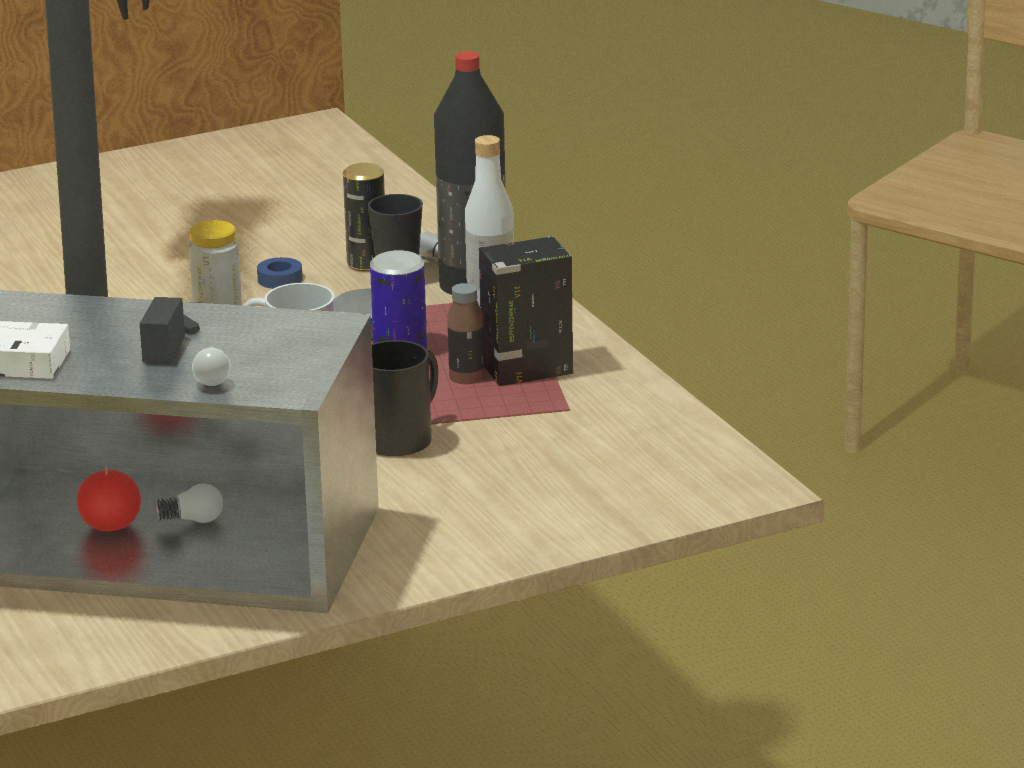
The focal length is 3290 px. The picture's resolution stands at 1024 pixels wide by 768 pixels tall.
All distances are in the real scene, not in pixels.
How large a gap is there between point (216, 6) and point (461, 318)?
36.51 inches

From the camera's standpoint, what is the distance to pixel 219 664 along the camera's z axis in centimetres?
340.9

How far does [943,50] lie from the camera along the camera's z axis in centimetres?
741.3

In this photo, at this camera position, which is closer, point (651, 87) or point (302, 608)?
point (302, 608)

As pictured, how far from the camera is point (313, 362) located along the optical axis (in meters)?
3.48

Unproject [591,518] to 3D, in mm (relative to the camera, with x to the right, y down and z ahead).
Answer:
(88, 149, 3657)

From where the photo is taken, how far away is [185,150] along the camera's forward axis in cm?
466.3

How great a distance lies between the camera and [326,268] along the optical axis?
14.056 ft

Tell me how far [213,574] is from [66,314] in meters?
0.33

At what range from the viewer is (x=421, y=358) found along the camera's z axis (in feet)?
12.50

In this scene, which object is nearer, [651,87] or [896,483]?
[896,483]

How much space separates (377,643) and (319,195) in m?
0.90

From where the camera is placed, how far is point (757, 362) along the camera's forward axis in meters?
5.98

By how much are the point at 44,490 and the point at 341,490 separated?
40.0 cm

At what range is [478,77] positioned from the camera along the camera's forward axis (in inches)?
161.38

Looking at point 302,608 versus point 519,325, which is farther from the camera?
point 519,325

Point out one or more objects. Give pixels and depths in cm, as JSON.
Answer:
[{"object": "jar", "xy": [215, 263], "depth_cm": 401.8}, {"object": "box", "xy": [162, 330], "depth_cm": 346.6}]

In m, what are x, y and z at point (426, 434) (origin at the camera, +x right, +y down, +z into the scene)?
(-0.099, 0.058, 3.809)
